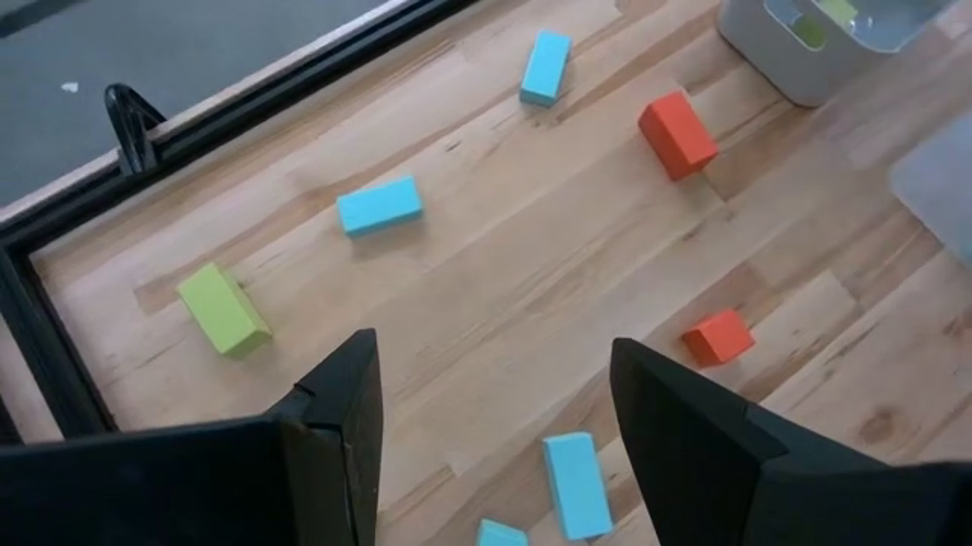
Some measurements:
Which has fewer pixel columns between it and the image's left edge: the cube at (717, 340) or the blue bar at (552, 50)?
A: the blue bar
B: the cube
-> A
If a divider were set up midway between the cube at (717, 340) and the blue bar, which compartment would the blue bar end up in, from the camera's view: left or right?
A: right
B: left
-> B
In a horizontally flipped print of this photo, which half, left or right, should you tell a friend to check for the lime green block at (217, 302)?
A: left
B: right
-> B
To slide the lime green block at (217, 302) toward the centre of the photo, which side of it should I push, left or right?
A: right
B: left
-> B
